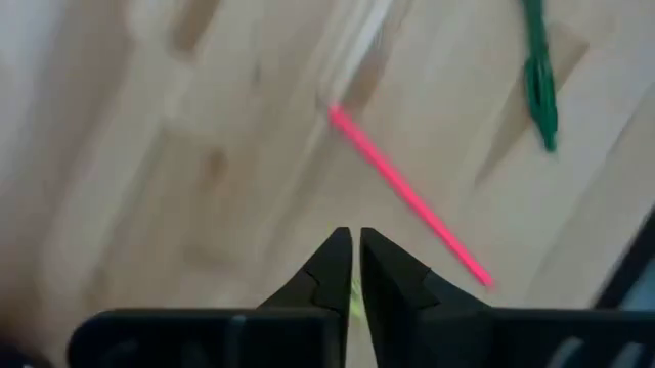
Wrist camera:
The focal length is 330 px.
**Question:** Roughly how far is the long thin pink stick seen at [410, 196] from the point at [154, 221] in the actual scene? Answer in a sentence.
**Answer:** The real-world distance between the long thin pink stick seen at [410, 196] and the point at [154, 221] is approximately 16.2 centimetres.

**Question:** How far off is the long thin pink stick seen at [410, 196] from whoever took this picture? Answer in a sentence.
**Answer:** Looking through the camera, the long thin pink stick seen at [410, 196] is about 21.4 centimetres away.

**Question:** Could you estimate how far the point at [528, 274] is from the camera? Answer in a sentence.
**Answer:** In camera coordinates, the point at [528, 274] has a depth of 22.8 centimetres.

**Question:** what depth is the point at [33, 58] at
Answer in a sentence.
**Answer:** From the viewpoint of this photo, the point at [33, 58] is 18.7 centimetres away.

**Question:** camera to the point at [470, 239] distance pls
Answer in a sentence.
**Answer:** The point at [470, 239] appears at a camera distance of 22.1 centimetres.

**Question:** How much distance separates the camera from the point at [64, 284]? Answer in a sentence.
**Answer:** From where the picture was taken, the point at [64, 284] is about 20.5 centimetres away.

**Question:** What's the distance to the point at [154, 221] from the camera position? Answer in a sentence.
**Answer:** The camera is separated from the point at [154, 221] by 20.4 centimetres.

